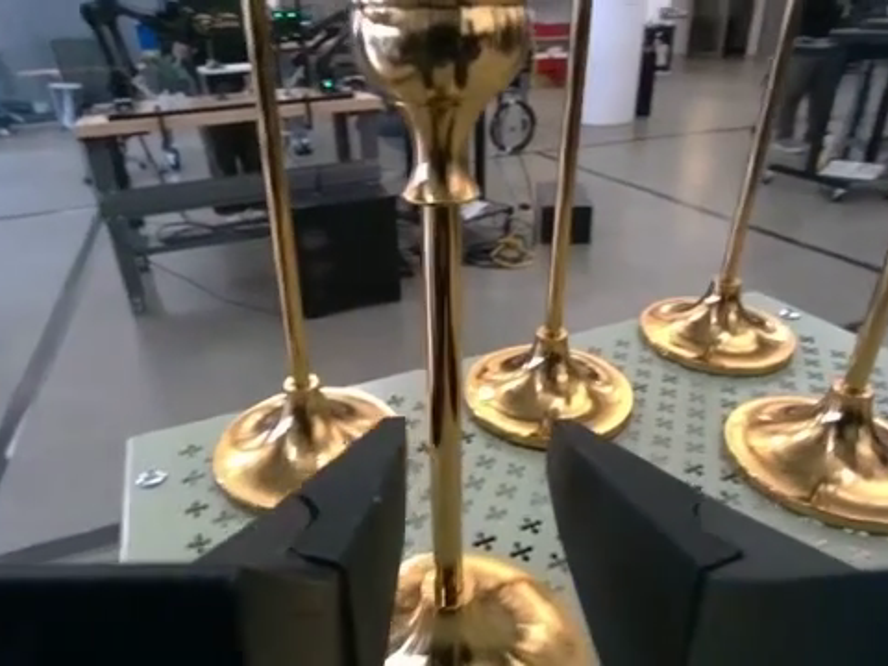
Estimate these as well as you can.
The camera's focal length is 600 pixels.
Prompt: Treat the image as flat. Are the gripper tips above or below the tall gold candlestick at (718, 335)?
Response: below

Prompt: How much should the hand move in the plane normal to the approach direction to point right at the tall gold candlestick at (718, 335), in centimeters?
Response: 11.9 centimeters right, 3.3 centimeters down

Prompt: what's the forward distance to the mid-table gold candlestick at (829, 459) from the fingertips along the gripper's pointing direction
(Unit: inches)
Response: 2.7 inches

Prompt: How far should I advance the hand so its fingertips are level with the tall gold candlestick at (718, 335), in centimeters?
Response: 15.2 centimeters

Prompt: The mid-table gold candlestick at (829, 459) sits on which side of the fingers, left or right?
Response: right

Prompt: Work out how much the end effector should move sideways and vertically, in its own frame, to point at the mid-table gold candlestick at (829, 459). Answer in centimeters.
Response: 11.9 centimeters right, 4.6 centimeters down

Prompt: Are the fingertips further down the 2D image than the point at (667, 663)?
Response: no

